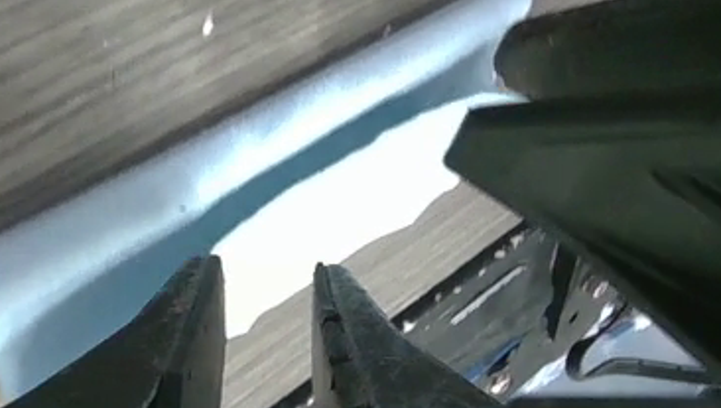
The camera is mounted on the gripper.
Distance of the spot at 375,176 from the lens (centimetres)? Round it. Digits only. 20
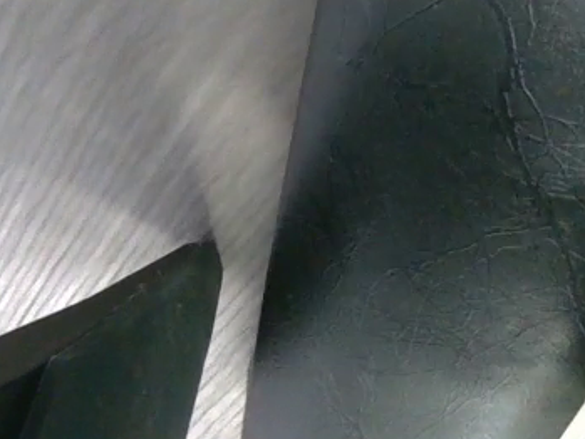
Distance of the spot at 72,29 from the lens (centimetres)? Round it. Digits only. 12
